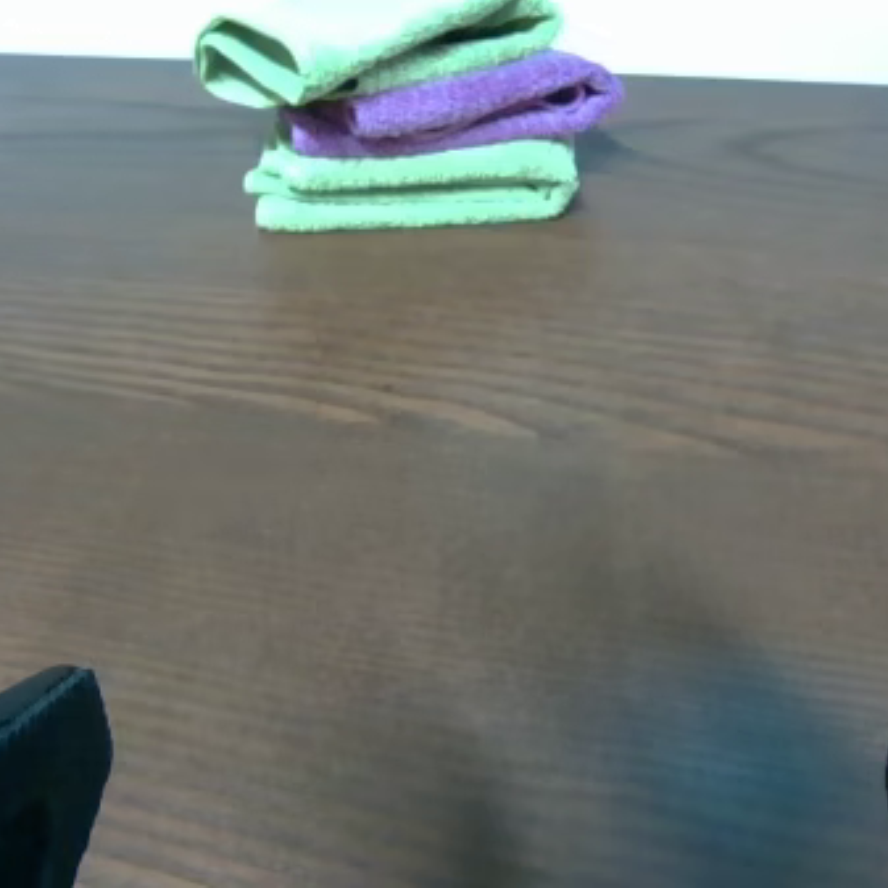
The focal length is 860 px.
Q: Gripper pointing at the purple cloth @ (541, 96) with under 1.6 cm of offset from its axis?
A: nope
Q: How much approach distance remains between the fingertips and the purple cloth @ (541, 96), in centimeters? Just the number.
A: 36.8
